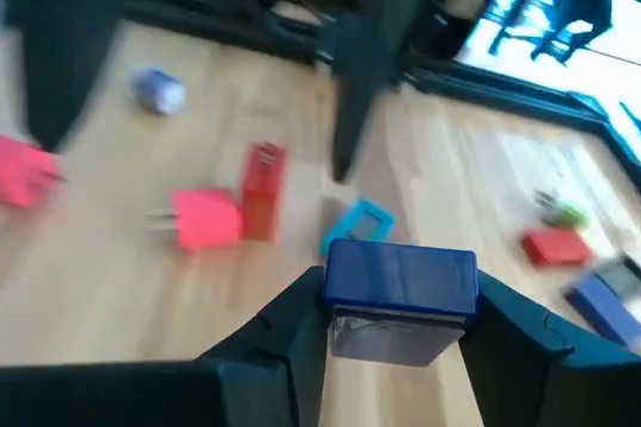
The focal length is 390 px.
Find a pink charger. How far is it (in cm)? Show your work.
Pixel: (16, 171)
Edge pixels: (4, 202), (21, 143)
Span in pixels = √((21 − 4)² + (202 − 143)²) = 61 px
Real span ≈ 4.0 cm
Distance from the camera = focal length × real span / span in pixels = 390 × 4.0 / 61 = 25.6 cm
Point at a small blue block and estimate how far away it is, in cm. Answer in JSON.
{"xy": [367, 221], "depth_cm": 31.3}
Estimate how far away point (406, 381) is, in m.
0.25
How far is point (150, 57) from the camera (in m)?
0.40
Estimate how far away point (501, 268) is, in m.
0.34
